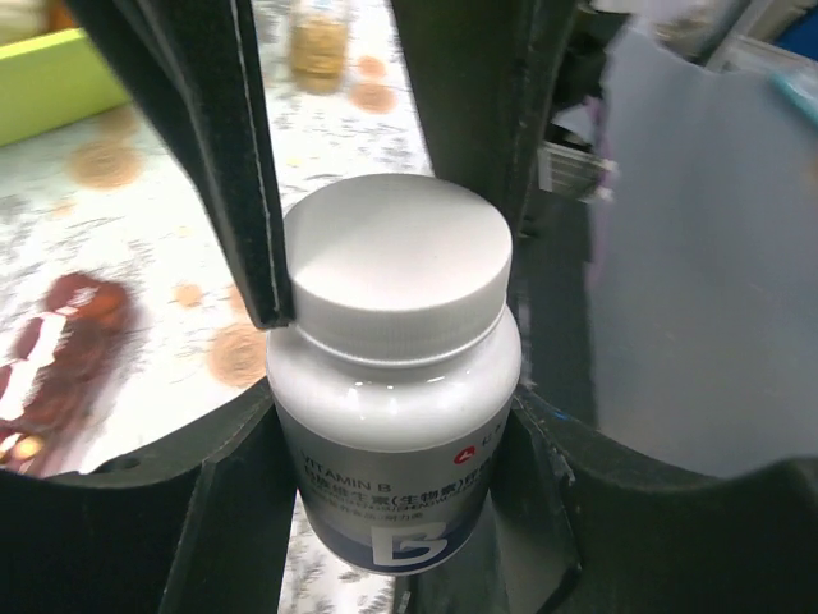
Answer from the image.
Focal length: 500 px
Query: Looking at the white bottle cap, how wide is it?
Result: 1.3 inches.
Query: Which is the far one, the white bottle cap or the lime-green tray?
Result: The lime-green tray.
